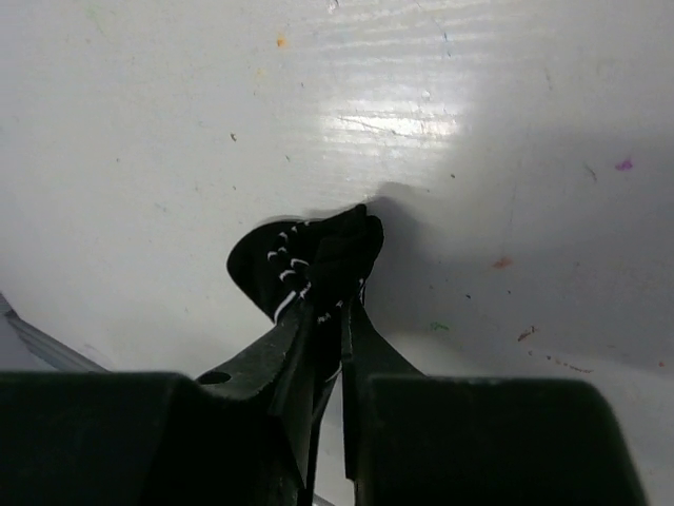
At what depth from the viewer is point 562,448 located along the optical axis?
3.0 centimetres

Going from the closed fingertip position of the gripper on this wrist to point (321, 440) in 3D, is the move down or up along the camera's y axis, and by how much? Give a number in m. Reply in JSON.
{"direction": "down", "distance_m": 0.100}

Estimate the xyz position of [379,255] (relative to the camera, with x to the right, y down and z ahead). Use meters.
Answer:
(0.012, 0.002, 0.148)

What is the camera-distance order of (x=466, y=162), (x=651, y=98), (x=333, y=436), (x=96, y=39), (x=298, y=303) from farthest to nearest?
(x=333, y=436) > (x=96, y=39) > (x=298, y=303) > (x=466, y=162) > (x=651, y=98)

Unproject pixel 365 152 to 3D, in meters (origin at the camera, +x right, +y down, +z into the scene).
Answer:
(0.006, -0.030, 0.127)

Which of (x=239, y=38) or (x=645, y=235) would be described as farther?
(x=239, y=38)

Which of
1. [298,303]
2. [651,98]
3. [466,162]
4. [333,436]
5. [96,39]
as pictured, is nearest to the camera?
[651,98]

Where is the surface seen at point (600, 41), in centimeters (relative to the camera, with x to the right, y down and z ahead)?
(5.2, -4.3, 8.4)

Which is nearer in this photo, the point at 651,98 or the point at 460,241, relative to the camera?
the point at 651,98

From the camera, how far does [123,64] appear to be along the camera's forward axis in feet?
0.538

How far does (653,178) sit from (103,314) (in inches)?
15.17

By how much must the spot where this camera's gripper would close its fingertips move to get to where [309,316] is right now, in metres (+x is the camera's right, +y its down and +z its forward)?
(-0.005, 0.001, -0.027)

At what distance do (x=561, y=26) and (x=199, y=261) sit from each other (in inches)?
7.35

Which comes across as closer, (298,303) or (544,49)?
(544,49)

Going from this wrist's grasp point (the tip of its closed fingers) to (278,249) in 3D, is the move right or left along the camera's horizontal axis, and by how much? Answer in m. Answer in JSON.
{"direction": "left", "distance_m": 0.019}

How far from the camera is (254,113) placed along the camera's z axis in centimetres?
14.2

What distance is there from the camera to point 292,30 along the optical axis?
118mm

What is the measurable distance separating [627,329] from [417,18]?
10.0cm

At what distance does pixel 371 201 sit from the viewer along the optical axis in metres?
0.137

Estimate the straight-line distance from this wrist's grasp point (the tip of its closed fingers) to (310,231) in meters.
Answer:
0.027

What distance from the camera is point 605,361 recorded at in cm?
12.3

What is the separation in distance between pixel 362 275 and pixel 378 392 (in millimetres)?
98

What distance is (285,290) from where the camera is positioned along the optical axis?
15.0 cm

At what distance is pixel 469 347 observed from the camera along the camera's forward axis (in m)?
0.149

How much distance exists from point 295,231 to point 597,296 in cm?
9.9

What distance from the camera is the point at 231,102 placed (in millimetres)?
145

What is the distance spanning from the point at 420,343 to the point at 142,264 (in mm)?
183
